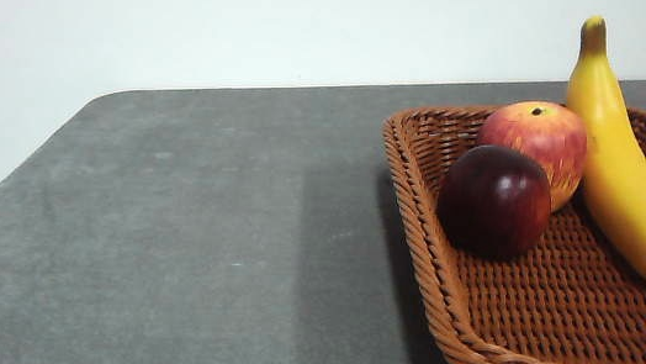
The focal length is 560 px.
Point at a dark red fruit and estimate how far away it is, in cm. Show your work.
Location: (493, 199)
Opposite edges: (479, 255), (511, 150)
Apparent size = sqrt((511 - 479)^2 + (255 - 150)^2) = 110 px
Physical size: about 6.4 cm
Distance from the camera = focal length * physical size / apparent size = 560 * 6.4 / 110 = 32.6 cm
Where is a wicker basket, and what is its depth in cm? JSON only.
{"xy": [543, 330], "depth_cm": 29.1}
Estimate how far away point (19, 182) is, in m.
0.494
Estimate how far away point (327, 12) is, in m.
0.657
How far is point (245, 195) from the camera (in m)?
0.457
